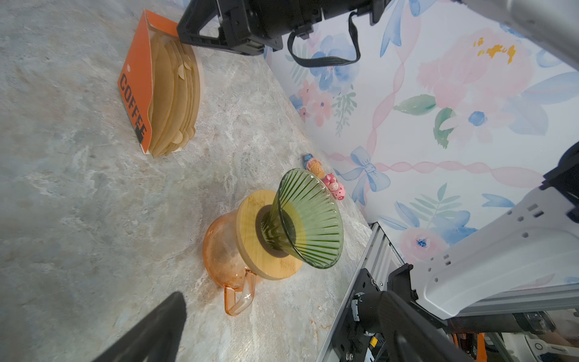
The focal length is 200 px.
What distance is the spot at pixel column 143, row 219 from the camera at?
24.6cm.
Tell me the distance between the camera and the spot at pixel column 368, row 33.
52.5cm.
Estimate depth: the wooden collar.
22.0cm.
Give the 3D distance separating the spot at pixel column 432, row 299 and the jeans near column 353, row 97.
I can't find the jeans in this picture.
